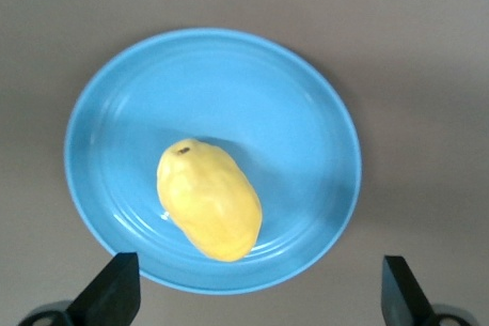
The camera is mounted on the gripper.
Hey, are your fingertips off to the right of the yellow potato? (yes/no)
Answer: Yes.
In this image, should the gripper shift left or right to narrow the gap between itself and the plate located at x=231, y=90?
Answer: left
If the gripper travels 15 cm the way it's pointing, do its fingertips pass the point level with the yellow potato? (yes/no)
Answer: Yes.
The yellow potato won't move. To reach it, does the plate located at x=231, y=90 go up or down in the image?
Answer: down
